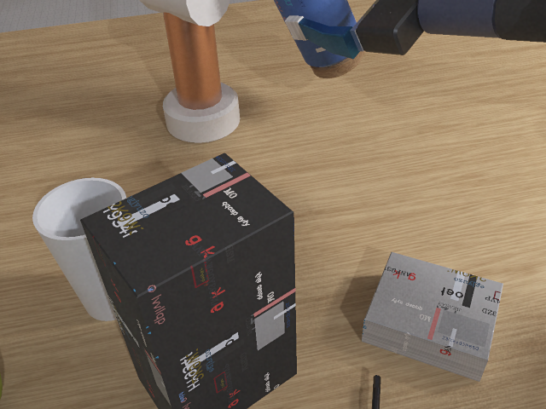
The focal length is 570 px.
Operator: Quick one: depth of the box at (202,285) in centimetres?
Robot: 29.4 centimetres.
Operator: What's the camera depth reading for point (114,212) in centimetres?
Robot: Estimated at 31.2 centimetres.
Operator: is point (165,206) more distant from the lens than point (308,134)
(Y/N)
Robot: N.
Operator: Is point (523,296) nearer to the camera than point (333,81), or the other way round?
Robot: Point (523,296), by the look of it.
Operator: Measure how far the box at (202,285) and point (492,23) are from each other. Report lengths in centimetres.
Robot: Best guess: 29.0 centimetres.
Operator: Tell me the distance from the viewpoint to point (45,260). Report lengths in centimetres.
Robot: The depth is 51.2 centimetres.
